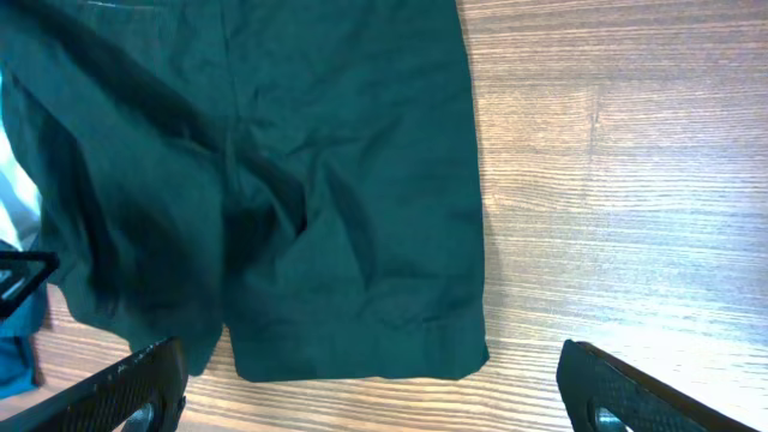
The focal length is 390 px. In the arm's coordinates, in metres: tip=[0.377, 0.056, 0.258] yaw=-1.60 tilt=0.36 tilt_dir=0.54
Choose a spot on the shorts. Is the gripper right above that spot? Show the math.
Shorts: pixel (241, 131)
Where the gripper would land: (440, 218)
Gap right in the picture ≈ -0.198 m
Gap up in the picture ≈ 0.079 m
Picture right, in the arm's axes = (cos(yaw), sin(yaw)) = (cos(-1.60), sin(-1.60)) = (-0.029, -1.000)
Picture up, in the arm's axes = (-sin(yaw), cos(yaw)) = (1.000, -0.029)
Move = gap right × picture right + gap up × picture up = -0.198 × (-0.029, -1.000) + 0.079 × (1.000, -0.029) = (0.085, 0.196) m
New position = tip + move = (0.377, 0.056) + (0.085, 0.196) = (0.462, 0.252) m
Length of the move = √(0.085² + 0.196²) = 0.214 m
Lined up (within 0.02 m)? 0.214 ≥ 0.02, so no
